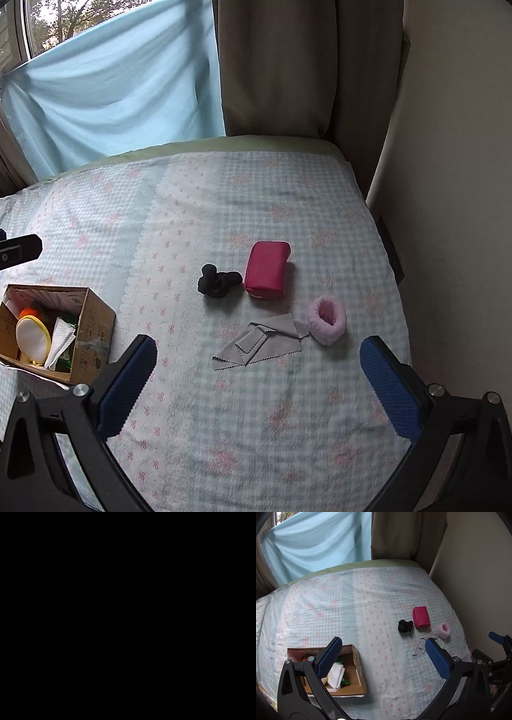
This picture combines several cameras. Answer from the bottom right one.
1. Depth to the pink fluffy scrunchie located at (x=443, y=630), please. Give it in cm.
37.7 centimetres
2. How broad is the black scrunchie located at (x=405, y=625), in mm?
60 millimetres
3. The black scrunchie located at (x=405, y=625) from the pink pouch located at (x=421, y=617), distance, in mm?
87 millimetres
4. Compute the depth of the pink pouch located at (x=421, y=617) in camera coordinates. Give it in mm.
416 millimetres
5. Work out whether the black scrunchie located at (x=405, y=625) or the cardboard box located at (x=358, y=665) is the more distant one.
the black scrunchie
